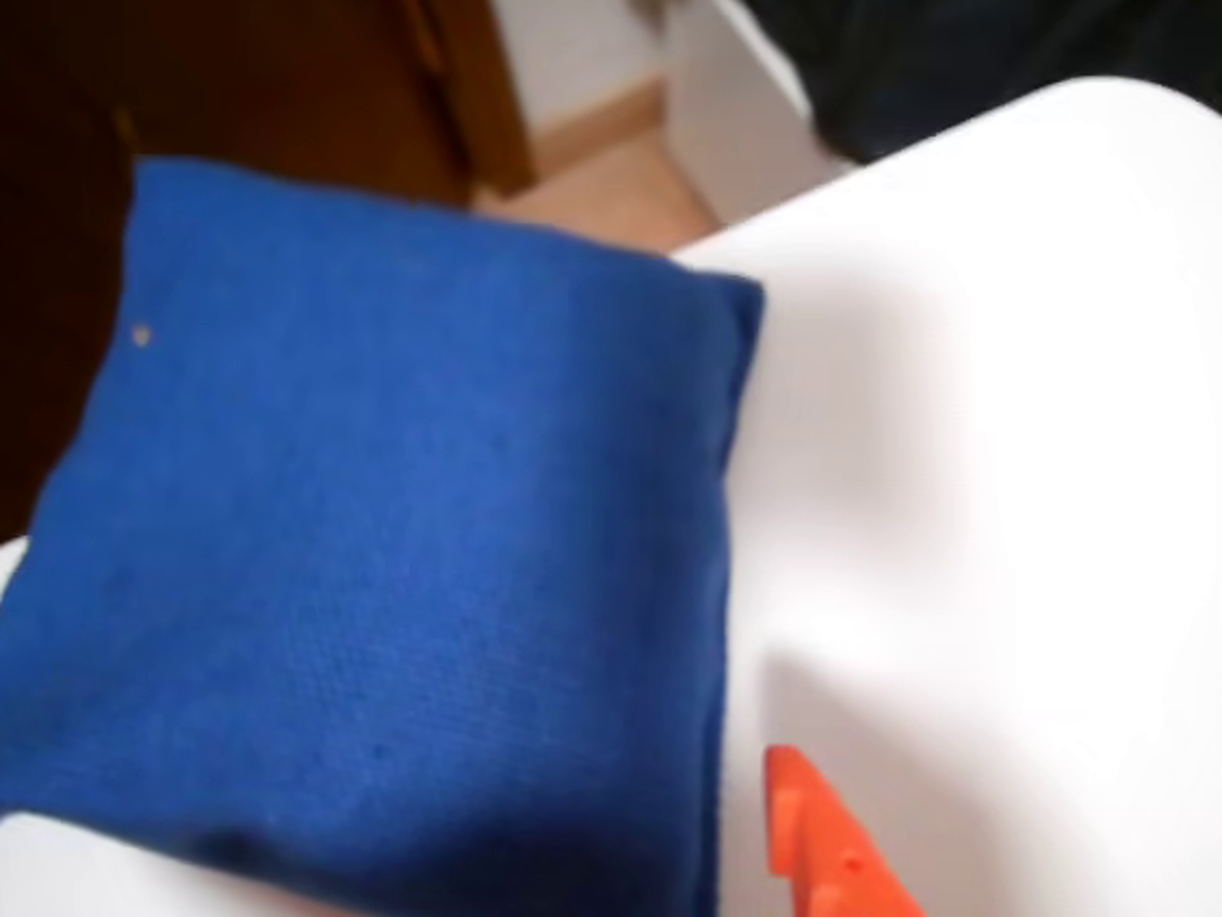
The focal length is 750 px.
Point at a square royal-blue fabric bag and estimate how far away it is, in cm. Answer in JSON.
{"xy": [492, 644], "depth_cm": 9.0}
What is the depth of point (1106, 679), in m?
0.106
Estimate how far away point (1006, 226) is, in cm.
12.9
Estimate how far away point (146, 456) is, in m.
0.099
